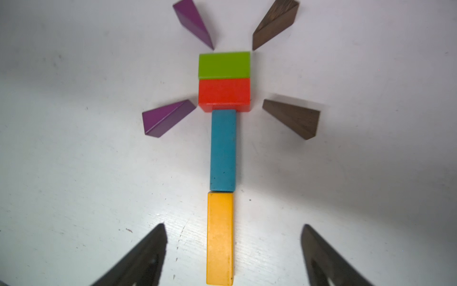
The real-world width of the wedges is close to 0.03 m.
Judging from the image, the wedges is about 0.06 m long.
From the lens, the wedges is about 0.20 m away.
